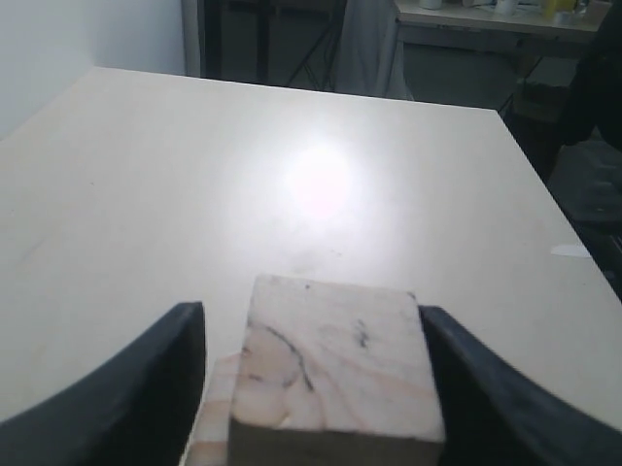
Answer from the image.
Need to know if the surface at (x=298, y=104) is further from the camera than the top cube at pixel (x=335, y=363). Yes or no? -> Yes.
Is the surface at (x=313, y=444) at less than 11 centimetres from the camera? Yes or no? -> Yes.
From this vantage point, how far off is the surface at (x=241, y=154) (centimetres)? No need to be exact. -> Its depth is about 62 centimetres.
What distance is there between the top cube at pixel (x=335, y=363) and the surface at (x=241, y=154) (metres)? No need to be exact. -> Roughly 0.55 metres.
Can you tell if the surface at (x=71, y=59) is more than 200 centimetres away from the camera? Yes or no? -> No.
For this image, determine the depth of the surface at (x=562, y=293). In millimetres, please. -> That's 467 millimetres.
